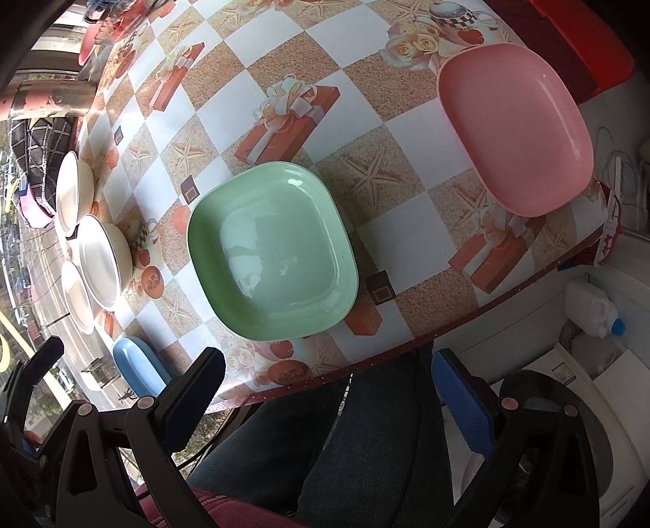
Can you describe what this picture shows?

A black gripper is held over a table with a checked, patterned tablecloth, on which there are several colourful plates and white bowls, with a person's legs visible below.

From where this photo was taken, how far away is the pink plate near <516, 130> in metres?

0.142 m.

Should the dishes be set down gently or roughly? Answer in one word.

Gently

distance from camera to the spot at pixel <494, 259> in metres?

0.185 m.

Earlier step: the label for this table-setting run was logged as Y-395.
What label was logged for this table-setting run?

The run was logged with the label Y-395.

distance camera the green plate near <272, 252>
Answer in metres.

0.222 m.

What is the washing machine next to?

The table

